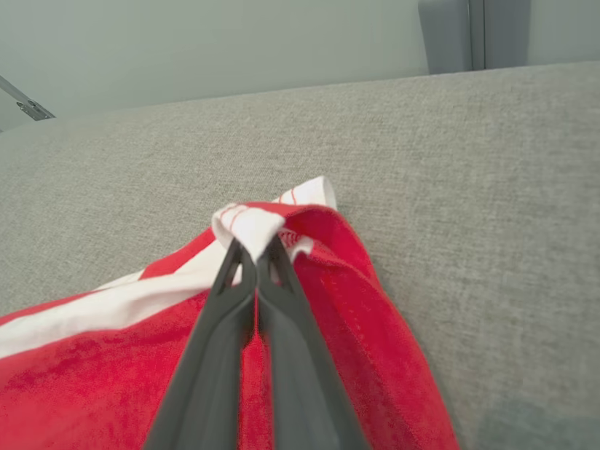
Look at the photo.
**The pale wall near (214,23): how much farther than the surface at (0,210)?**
About 200 mm

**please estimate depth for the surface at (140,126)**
About 228 mm

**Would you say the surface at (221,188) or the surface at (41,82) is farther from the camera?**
The surface at (41,82)

